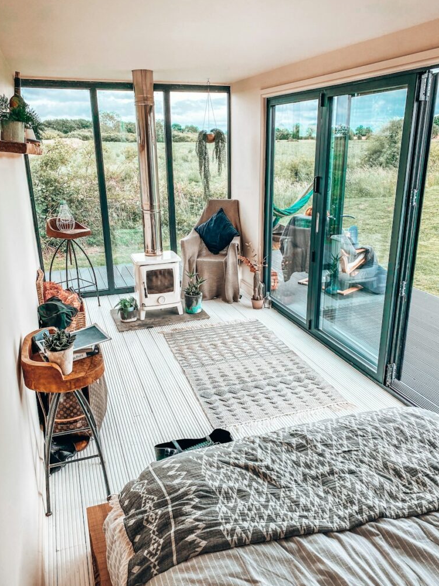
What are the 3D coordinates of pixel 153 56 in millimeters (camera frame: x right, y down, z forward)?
(-514, -1842, 3582)

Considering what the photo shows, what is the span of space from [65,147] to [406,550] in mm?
4739

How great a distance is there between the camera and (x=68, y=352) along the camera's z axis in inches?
79.6

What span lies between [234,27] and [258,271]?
266cm

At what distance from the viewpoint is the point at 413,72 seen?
2.71 metres

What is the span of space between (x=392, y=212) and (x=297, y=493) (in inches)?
86.0

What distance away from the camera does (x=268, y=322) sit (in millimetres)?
4598

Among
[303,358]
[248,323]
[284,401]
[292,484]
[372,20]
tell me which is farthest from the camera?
[248,323]

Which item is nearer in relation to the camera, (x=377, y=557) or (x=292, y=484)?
(x=377, y=557)

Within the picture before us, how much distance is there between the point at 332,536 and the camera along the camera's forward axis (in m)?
1.33

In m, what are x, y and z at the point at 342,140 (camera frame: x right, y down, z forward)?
(0.95, -1.18, 3.54)

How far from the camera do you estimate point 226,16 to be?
2389 millimetres

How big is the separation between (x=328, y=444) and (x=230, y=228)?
12.4ft

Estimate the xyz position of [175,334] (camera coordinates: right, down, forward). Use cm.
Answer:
(-42, 39, 436)

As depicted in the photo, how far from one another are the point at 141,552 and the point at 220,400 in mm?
1910

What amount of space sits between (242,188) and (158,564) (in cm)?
450

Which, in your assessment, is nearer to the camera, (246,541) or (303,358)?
(246,541)

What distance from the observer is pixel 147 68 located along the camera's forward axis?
4170 millimetres

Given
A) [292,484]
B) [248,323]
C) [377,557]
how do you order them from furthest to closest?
[248,323] > [292,484] > [377,557]

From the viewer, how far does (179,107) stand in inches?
203

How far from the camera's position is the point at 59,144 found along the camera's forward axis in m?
4.83

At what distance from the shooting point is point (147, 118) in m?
4.42

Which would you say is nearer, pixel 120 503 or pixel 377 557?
pixel 377 557
